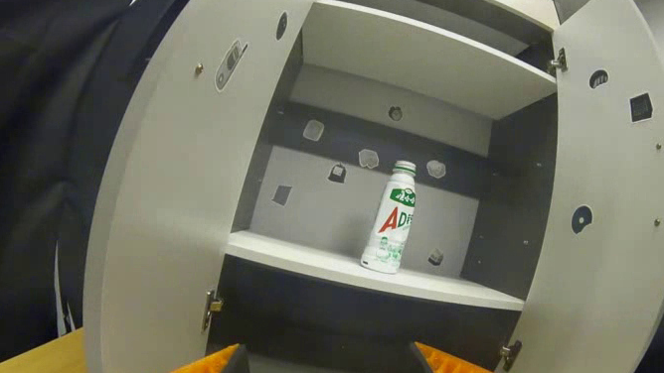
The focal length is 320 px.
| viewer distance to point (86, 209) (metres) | 0.735 |
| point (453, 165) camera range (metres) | 0.706 |
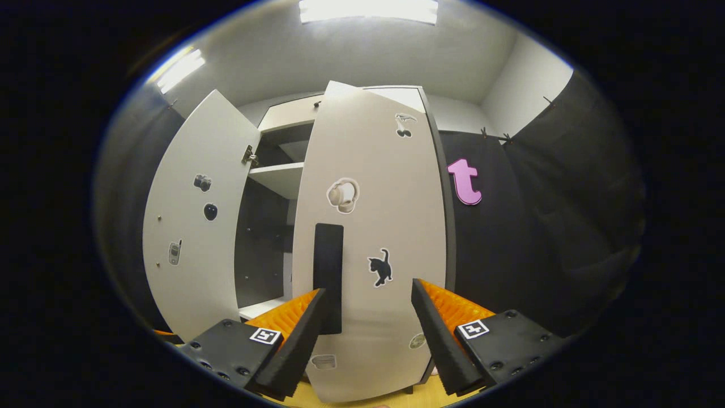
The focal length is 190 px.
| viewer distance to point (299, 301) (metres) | 0.115 |
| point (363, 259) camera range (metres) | 0.253 |
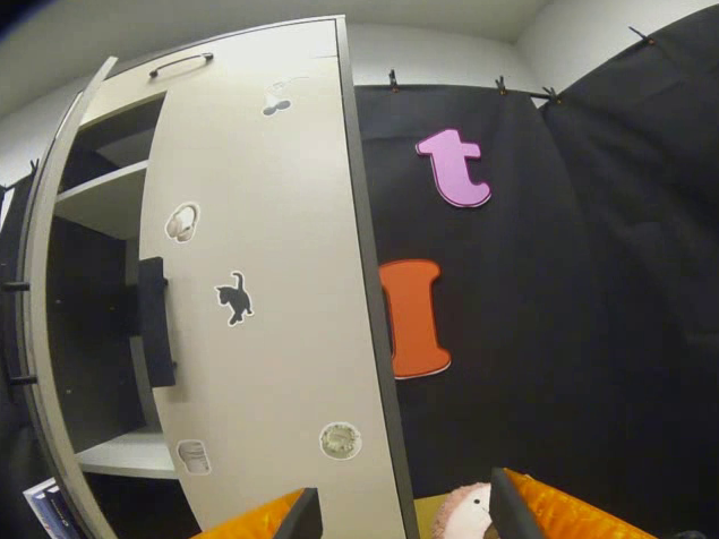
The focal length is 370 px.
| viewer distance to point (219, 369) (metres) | 0.327 |
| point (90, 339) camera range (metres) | 0.517 |
